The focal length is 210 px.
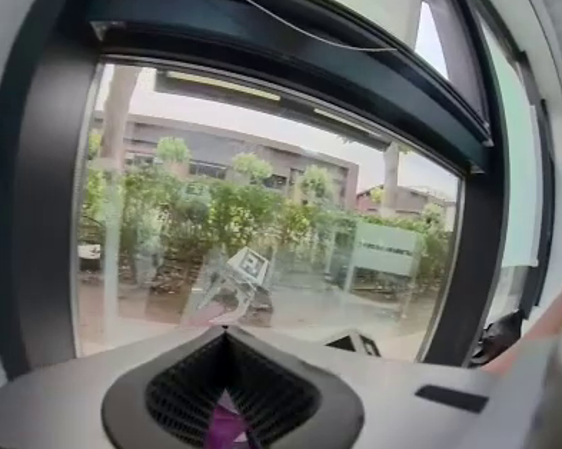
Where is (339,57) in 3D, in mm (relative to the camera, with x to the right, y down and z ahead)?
(88, -216, 250)

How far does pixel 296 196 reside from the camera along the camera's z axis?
0.37m

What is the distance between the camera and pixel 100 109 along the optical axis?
0.21m

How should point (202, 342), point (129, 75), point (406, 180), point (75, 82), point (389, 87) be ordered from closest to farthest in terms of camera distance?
point (202, 342) → point (75, 82) → point (129, 75) → point (389, 87) → point (406, 180)

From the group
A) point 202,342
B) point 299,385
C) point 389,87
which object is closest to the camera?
point 299,385

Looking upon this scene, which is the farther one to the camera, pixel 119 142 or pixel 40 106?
pixel 119 142

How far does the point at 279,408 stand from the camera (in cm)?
6.7

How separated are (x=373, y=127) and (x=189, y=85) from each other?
320 mm

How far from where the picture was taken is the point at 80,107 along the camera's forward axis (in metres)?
0.17

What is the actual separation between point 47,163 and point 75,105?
0.08m

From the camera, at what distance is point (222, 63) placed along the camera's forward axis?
23.5 cm

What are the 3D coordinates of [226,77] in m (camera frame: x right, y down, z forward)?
(-0.067, -0.207, 0.262)

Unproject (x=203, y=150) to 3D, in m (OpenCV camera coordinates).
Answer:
(-0.113, -0.113, 0.300)

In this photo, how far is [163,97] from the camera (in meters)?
0.26

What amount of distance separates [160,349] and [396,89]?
41.4 centimetres

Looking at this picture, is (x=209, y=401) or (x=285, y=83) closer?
(x=209, y=401)

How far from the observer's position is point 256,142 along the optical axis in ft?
1.07

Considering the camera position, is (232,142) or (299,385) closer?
(299,385)

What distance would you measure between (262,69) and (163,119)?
158 mm

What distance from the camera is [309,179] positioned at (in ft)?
1.22

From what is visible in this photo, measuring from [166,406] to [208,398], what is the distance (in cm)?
3.2

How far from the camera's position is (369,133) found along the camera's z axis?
391mm

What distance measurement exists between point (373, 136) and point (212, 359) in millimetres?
438
